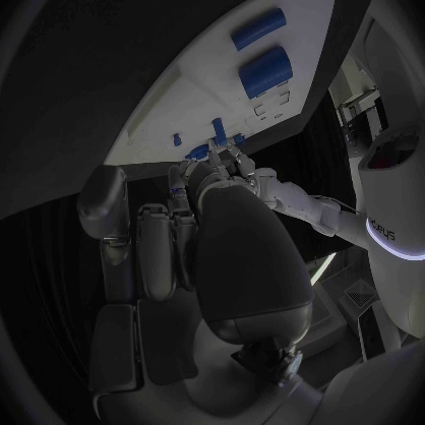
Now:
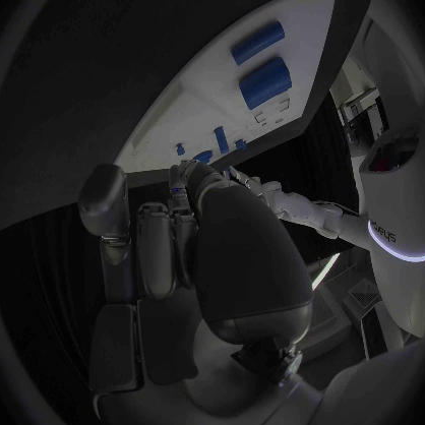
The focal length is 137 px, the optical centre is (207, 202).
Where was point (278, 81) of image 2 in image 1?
[278, 71]
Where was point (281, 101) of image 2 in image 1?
[281, 93]
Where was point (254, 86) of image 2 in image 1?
[254, 75]
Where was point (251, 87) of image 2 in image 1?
[251, 76]
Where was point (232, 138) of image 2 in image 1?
[230, 132]
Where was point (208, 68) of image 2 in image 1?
[207, 53]
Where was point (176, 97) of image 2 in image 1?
[173, 81]
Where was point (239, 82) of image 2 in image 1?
[238, 71]
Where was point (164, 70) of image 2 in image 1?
[161, 54]
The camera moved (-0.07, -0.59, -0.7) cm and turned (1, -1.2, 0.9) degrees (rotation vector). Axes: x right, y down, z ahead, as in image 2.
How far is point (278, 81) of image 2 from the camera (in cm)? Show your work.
Match in image 1: (278, 71)
Lens distortion: too large to triangulate
Estimated depth ≈ 11.3 cm
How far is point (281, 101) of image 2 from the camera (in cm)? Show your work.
Match in image 1: (281, 93)
Lens distortion: too large to triangulate
Estimated depth ≈ 17.5 cm
